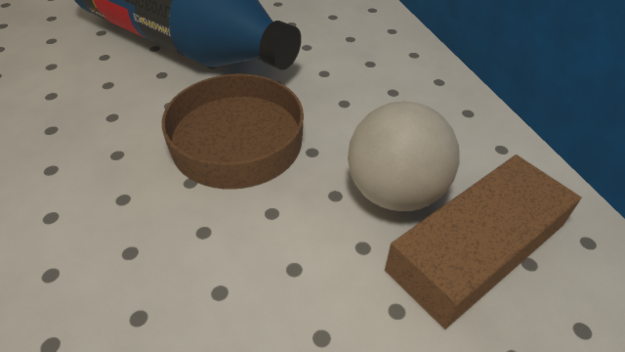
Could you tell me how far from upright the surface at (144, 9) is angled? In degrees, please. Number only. 17
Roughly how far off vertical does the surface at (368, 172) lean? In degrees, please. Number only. 14
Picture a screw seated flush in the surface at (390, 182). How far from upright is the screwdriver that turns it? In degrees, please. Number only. 76
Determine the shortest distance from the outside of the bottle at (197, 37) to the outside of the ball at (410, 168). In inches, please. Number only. 3.3
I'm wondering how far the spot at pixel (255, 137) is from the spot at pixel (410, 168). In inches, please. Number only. 4.5
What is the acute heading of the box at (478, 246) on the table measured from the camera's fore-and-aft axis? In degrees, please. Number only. 51
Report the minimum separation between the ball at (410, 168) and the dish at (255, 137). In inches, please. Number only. 1.3
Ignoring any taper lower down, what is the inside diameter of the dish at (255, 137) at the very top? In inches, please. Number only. 3.2
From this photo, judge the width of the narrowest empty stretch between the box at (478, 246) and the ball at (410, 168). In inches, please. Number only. 0.2
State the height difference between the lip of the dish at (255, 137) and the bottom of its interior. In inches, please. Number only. 0.7
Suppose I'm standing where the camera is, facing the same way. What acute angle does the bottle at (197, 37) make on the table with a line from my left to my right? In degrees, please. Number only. 35
